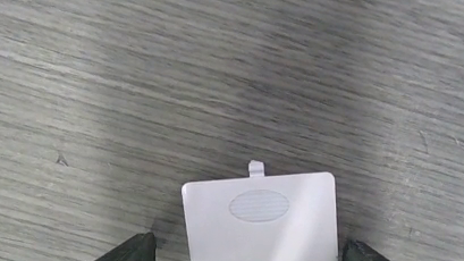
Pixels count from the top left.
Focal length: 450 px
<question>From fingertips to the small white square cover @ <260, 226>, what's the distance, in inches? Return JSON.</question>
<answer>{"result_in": 0.5}</answer>
